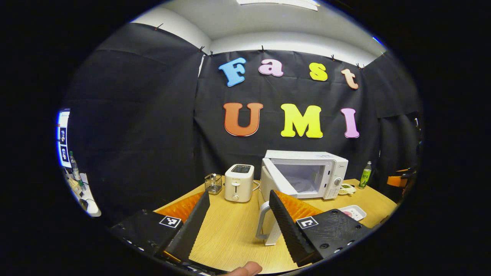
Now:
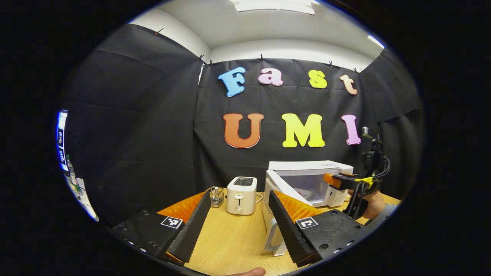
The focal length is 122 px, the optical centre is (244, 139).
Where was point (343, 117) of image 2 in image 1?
[342, 110]
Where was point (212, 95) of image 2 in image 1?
[212, 84]
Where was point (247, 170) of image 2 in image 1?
[245, 157]
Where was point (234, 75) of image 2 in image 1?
[234, 65]
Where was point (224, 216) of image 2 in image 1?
[221, 203]
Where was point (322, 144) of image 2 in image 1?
[320, 135]
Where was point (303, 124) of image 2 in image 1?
[302, 115]
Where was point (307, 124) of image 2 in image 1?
[305, 115]
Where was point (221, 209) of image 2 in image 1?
[219, 196]
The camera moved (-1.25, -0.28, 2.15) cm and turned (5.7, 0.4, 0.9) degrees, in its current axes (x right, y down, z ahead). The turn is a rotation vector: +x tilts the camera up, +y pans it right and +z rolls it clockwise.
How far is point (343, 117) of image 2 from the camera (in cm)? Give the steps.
Match in image 1: (342, 110)
Lens distortion: too large to triangulate
Depth: about 74.7 cm
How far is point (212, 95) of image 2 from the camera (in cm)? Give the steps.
Match in image 1: (212, 84)
Lens distortion: too large to triangulate
Depth: about 92.6 cm
